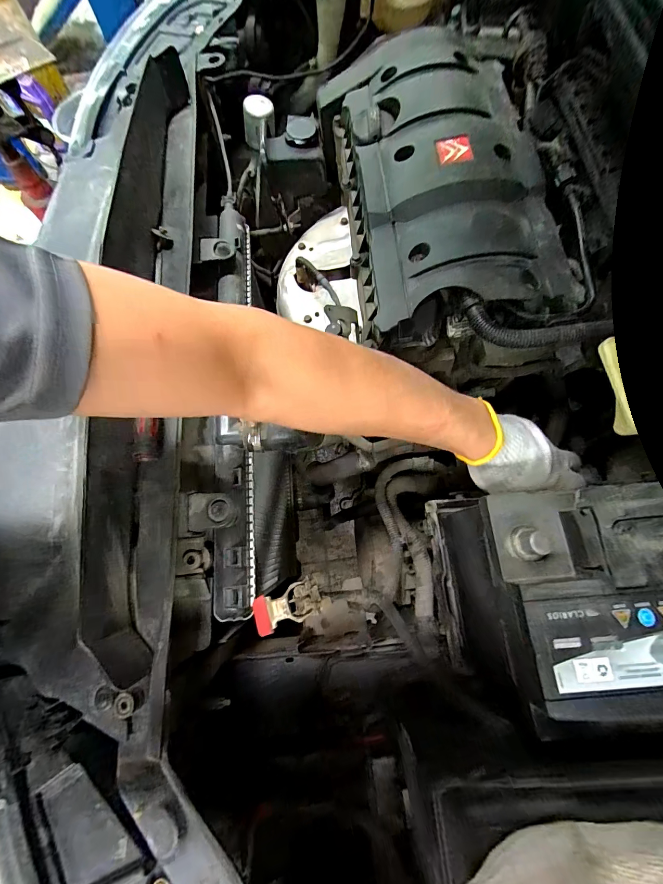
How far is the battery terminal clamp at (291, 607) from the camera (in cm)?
27.8
